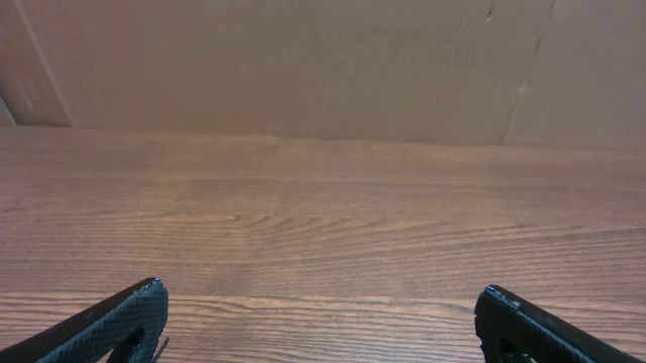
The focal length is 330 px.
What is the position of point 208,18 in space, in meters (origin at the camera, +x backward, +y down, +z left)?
(-0.501, -0.252, 0.178)

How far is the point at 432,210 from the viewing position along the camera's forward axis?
0.429 m

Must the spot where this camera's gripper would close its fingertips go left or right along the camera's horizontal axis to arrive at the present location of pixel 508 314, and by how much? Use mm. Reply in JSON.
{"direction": "right", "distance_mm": 46}

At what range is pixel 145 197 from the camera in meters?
0.422

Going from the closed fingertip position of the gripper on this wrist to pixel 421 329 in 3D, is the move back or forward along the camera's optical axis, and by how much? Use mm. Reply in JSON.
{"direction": "forward", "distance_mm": 180}

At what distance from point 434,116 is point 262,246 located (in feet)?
1.345

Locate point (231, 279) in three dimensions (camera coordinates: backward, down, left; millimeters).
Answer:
(-311, 93, 88)

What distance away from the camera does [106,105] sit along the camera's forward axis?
1.889ft

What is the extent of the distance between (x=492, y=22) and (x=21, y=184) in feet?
2.373

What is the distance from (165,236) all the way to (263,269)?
123 millimetres

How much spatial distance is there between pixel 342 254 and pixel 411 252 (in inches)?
2.97

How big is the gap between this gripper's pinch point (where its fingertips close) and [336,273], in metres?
0.236

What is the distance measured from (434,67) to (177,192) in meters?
0.449

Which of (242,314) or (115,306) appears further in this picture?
(242,314)

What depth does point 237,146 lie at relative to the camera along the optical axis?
1.850 ft

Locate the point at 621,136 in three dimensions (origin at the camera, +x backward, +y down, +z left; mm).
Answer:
(-633, -90, -580)

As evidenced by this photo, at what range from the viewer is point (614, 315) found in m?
0.299

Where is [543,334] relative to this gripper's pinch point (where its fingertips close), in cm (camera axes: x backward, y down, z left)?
(2.7, -0.2, -4.7)

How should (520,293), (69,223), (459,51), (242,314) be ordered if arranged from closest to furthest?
1. (242,314)
2. (520,293)
3. (69,223)
4. (459,51)

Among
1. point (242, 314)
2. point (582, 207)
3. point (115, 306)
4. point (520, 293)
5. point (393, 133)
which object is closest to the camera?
point (115, 306)

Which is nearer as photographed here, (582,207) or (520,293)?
(520,293)

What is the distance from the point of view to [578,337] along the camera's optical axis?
0.208ft

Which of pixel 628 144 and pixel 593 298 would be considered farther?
pixel 628 144

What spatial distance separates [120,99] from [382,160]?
0.467 meters

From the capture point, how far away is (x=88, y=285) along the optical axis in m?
0.296

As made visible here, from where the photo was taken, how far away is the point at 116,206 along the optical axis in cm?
40.2

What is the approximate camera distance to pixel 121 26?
50.6 centimetres
